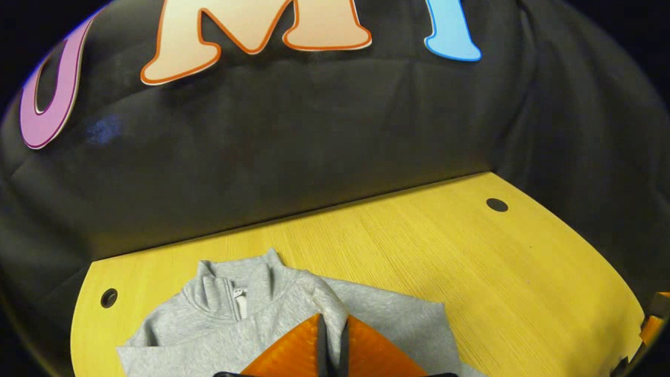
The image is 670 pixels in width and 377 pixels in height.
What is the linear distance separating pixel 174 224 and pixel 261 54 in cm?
35.0

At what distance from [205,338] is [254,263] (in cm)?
15.3

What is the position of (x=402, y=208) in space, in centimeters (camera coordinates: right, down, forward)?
(13.0, 4.3, 44.1)

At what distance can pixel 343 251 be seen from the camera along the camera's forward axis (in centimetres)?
35.4

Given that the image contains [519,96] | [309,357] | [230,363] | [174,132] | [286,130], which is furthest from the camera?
[519,96]

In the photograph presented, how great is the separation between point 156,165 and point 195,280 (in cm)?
21.2

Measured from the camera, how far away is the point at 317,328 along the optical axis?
10.9cm

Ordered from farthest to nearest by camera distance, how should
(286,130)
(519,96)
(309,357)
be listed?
(519,96)
(286,130)
(309,357)

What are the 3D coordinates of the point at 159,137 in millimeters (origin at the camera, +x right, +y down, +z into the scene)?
(-257, -96, 276)

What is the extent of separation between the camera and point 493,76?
40.3 cm

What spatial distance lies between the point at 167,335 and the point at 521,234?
623 millimetres

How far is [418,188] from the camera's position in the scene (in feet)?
1.66

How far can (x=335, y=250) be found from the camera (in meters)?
0.36

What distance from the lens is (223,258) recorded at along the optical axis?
0.35 m

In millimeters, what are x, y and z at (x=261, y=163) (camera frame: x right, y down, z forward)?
(-117, -48, 370)

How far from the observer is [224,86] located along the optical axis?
0.925ft

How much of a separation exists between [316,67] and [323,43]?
0.05 m

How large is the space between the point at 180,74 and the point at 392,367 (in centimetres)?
39.7

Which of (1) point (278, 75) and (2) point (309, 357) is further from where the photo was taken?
(1) point (278, 75)

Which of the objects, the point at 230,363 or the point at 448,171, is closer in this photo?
the point at 230,363

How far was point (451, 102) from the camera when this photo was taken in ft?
1.30

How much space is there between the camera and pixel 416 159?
0.45 meters

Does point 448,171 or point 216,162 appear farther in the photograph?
point 448,171
